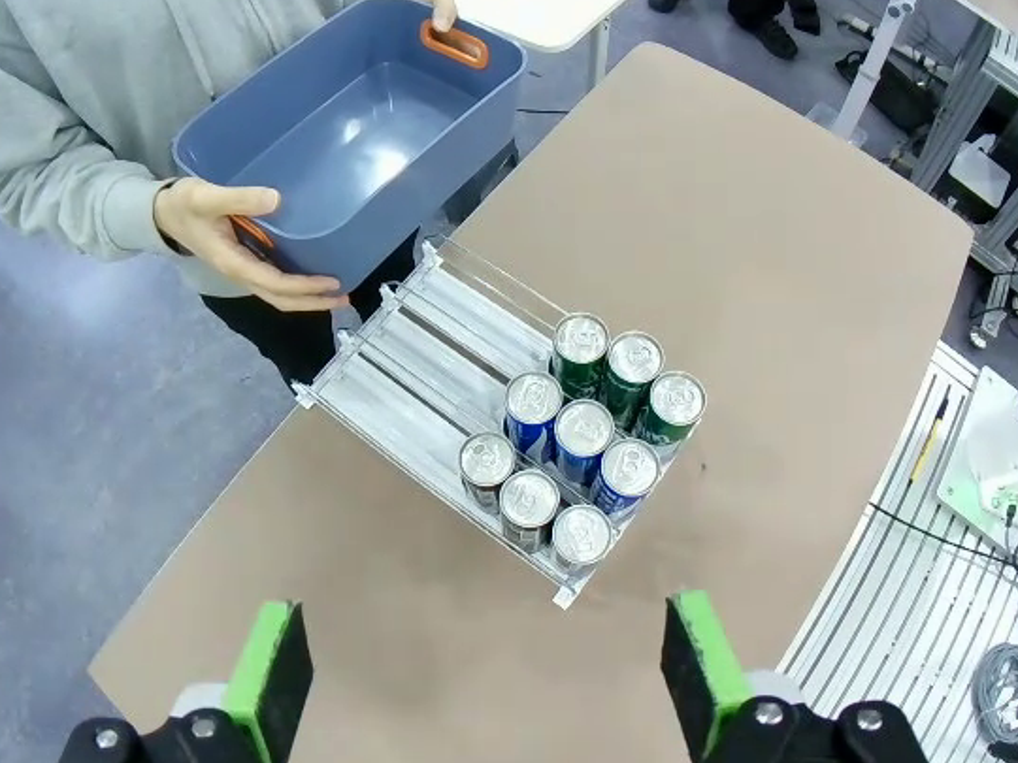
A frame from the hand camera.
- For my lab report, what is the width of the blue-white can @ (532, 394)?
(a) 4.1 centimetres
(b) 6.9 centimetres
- a
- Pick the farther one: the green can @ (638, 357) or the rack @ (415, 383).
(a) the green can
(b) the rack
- b
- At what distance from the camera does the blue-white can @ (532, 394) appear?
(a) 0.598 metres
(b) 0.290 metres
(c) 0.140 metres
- a
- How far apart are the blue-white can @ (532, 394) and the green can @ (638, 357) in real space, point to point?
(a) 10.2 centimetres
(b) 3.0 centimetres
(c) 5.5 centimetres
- a
